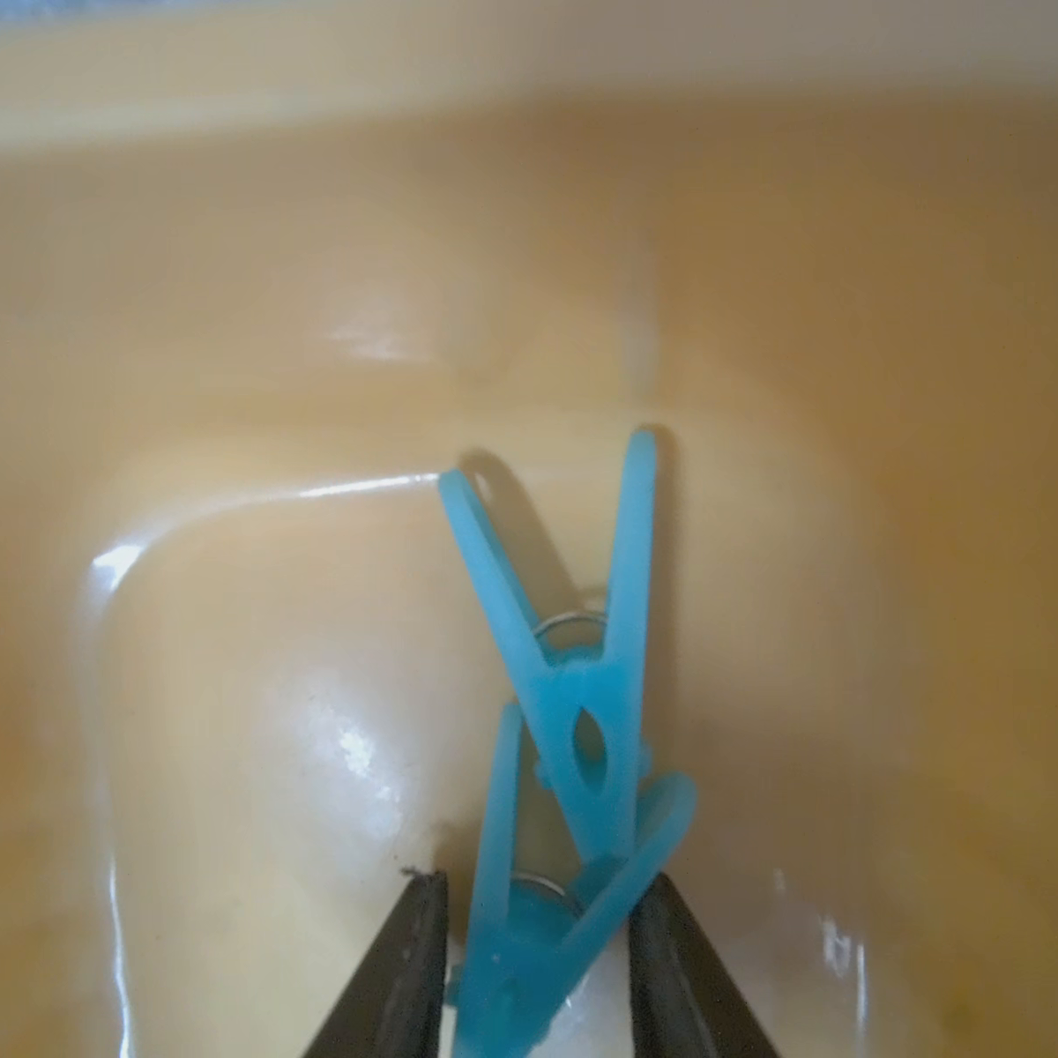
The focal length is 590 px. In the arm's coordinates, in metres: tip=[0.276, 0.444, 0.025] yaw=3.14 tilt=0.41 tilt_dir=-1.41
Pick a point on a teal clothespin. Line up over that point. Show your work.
Teal clothespin: at (520, 951)
Spot straight below the gripper: (539, 900)
Error right in the image ≈ -0.002 m
Error up in the image ≈ 0.000 m
Image right, in the arm's axes = (cos(yaw), sin(yaw)) = (cos(3.14), sin(3.14)) = (-1.000, 0.002)
Image up, in the arm's axes = (-sin(yaw), cos(yaw)) = (-0.002, -1.000)
Move = error right * image right + error up * image up = -0.002 * (-1.000, 0.002) + 0.000 * (-0.002, -1.000) = (0.002, 0.000) m
Goal = tip + move = (0.276, 0.444) + (0.002, 0.000) = (0.278, 0.444) m
Length of the move = sqrt(0.002^2 + 0.000^2) = 0.002 m
Lined up before moving (within 0.02 m)? 0.002 < 0.02, so yes
